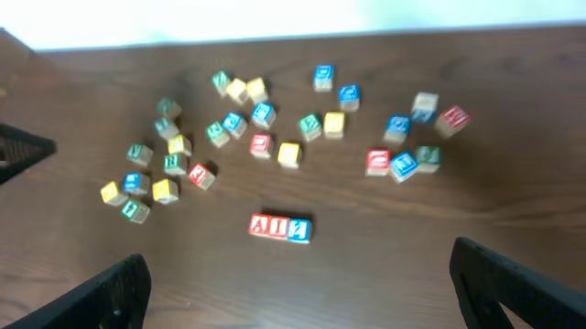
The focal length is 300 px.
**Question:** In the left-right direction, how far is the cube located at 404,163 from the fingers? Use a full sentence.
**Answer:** The side-to-side move that centers the gripper on the cube located at 404,163 is 16.4 cm to the right.

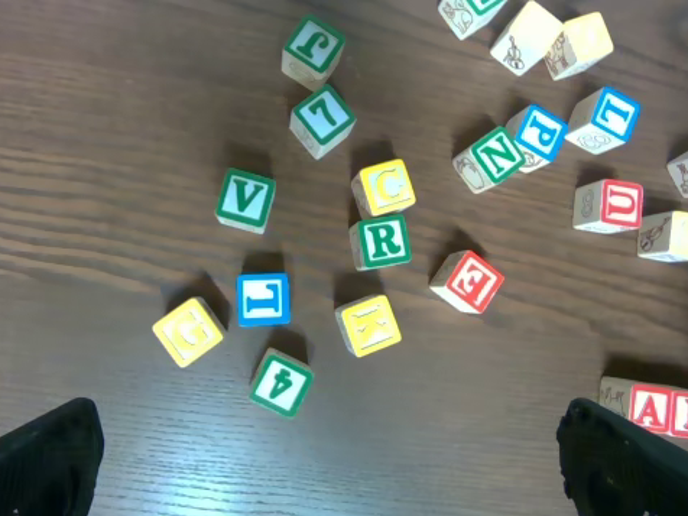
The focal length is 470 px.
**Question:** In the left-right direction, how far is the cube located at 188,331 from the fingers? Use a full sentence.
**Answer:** The side-to-side move that centers the gripper on the cube located at 188,331 is 7.9 cm to the left.

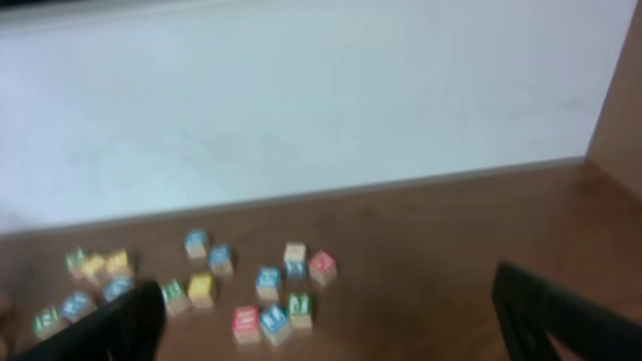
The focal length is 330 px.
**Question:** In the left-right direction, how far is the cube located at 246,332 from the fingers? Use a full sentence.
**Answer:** The side-to-side move that centers the gripper on the cube located at 246,332 is 9.2 cm to the left.

